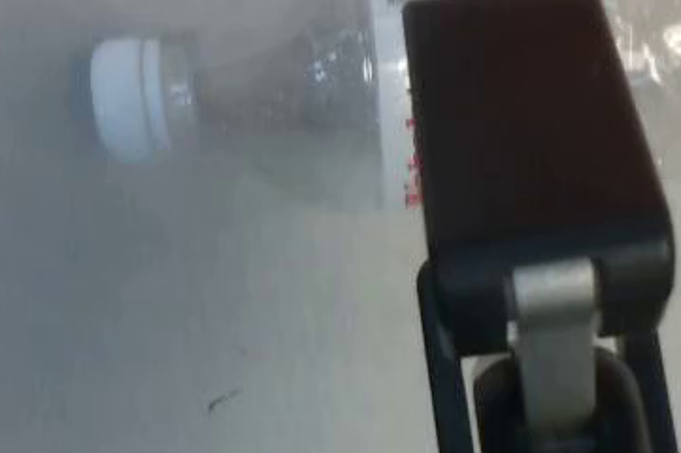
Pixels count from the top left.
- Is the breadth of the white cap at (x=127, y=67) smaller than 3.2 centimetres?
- Yep
